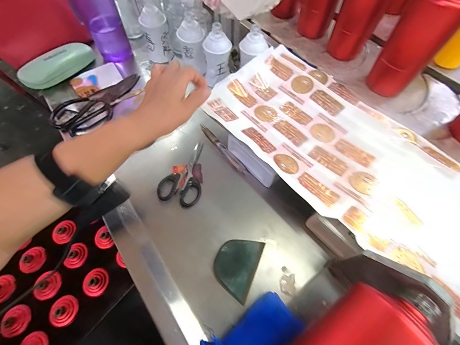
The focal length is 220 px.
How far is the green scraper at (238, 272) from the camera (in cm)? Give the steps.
Opposite edges: (263, 241), (241, 304)
True size parallel to the image plane ≈ 9.4 cm
Size in the image = sqrt((263 - 241)^2 + (304 - 241)^2) = 67 px
Depth = focal length * true size / size in the image = 220 * 9.4 / 67 = 30.9 cm
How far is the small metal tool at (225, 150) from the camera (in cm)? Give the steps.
Opposite edges: (200, 125), (245, 174)
True size parallel to the image plane ≈ 12.6 cm
Size in the image = sqrt((245 - 200)^2 + (174 - 125)^2) = 67 px
Depth = focal length * true size / size in the image = 220 * 12.6 / 67 = 41.4 cm
